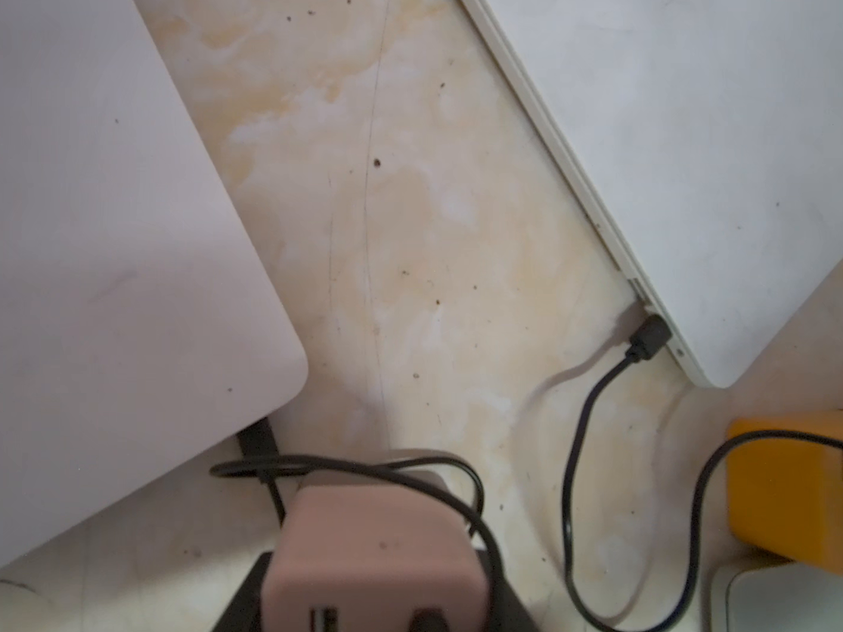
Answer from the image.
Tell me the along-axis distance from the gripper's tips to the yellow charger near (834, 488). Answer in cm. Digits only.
4.2

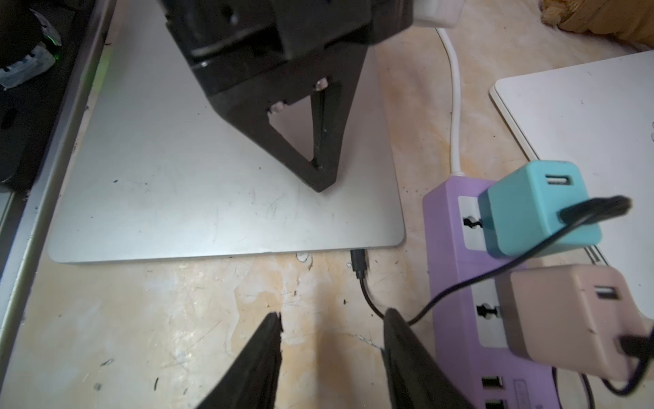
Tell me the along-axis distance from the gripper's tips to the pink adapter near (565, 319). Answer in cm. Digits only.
0.9

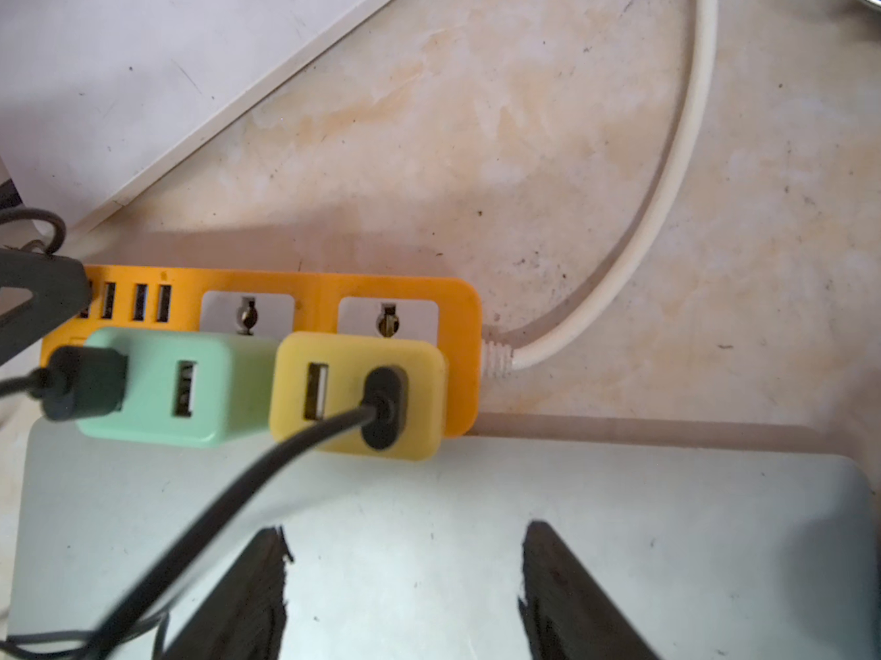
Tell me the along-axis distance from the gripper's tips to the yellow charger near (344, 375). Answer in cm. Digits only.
2.5

